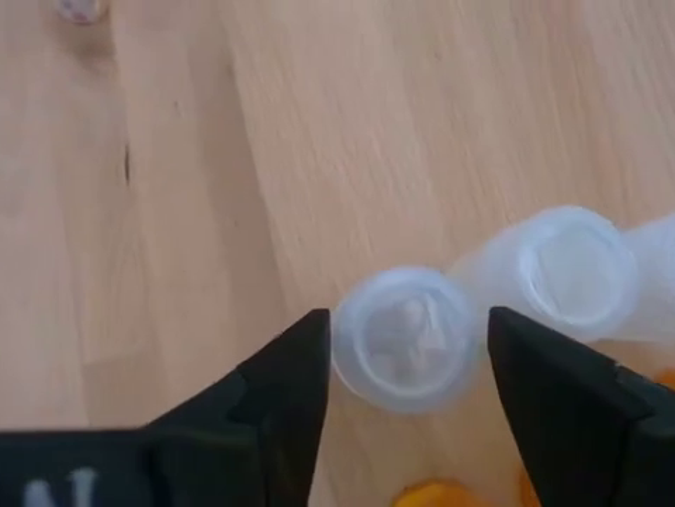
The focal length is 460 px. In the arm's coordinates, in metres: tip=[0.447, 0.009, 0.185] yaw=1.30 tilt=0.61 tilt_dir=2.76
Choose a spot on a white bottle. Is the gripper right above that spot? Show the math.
White bottle: pixel (408, 338)
Going straight down, the gripper lands at: (404, 336)
Error right in the image ≈ 0.001 m
Error up in the image ≈ -0.001 m
Image right, in the arm's axes = (cos(yaw), sin(yaw)) = (cos(1.30), sin(1.30)) = (0.267, 0.964)
Image up, in the arm's axes = (-sin(yaw), cos(yaw)) = (-0.964, 0.267)
Move = error right × image right + error up × image up = 0.001 × (0.267, 0.964) + (-0.001) × (-0.964, 0.267) = (0.001, 0.001) m
New position = tip + move = (0.447, 0.009) + (0.001, 0.001) = (0.448, 0.010) m
Length of the move = √(0.001² + 0.001²) = 0.001 m
Lined up (within 0.02 m)? 0.001 < 0.02, so yes
